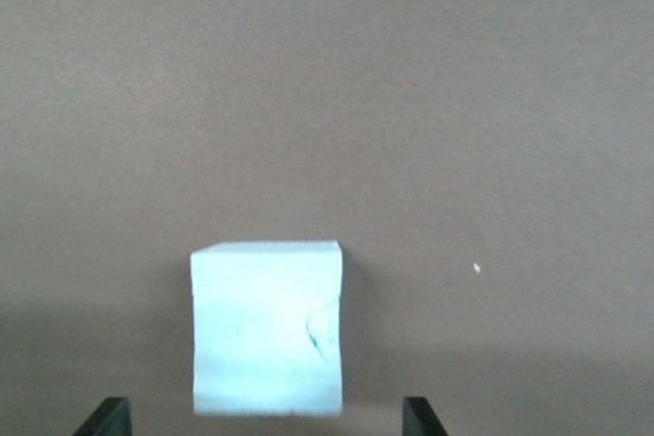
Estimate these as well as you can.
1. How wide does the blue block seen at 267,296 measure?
approx. 5.6 cm
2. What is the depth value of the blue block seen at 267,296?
approx. 17.6 cm
